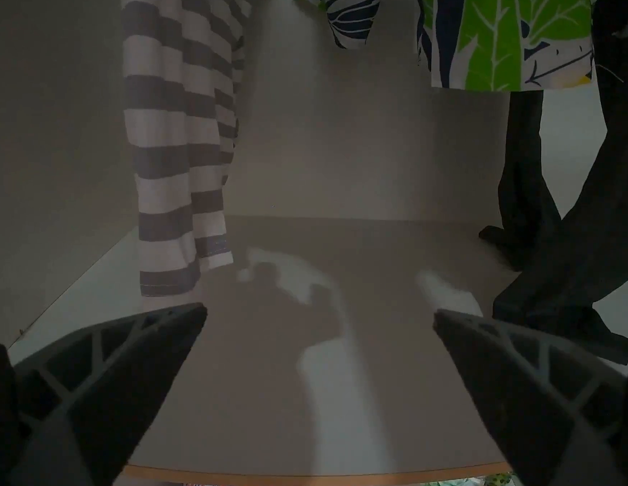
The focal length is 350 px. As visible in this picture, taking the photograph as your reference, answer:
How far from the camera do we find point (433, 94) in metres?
0.62

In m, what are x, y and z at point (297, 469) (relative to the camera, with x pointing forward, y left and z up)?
(0.252, 0.012, -0.167)

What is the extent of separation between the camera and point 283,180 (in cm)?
68.4

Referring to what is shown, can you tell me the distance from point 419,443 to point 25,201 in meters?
0.47

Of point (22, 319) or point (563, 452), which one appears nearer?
point (563, 452)

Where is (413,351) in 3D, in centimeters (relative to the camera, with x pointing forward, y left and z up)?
(37.3, -10.6, -11.7)

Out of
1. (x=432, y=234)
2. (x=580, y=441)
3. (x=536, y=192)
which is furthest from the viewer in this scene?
(x=432, y=234)

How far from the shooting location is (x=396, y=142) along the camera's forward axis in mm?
659

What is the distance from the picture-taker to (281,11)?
0.55 meters

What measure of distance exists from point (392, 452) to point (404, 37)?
24.50 inches

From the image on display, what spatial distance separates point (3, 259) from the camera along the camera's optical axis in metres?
0.33

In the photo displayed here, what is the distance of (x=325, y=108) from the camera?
2.059 feet

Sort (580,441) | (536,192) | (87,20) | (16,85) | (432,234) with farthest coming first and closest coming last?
1. (432,234)
2. (536,192)
3. (87,20)
4. (16,85)
5. (580,441)

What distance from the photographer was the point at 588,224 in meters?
0.31

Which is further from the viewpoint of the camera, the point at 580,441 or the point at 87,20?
the point at 87,20

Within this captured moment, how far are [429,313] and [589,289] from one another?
0.18 m

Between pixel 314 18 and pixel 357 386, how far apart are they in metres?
0.57

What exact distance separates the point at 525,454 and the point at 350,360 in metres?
0.30

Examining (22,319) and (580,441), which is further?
(22,319)

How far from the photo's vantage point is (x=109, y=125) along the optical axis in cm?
53.0

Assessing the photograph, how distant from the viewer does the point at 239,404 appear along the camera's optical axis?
0.30 metres

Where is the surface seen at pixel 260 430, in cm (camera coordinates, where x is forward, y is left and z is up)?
(28.1, 4.3, -15.2)

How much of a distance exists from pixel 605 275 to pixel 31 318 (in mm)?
643
